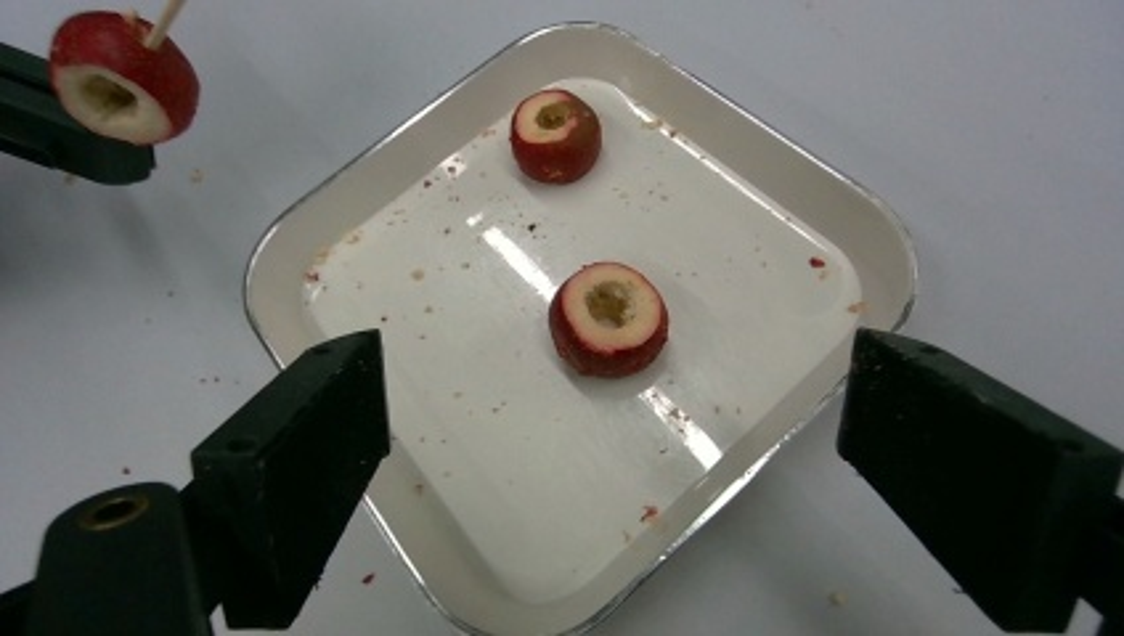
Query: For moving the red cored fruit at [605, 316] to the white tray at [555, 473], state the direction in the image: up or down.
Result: down
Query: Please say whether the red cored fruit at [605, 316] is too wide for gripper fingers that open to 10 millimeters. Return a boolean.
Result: True
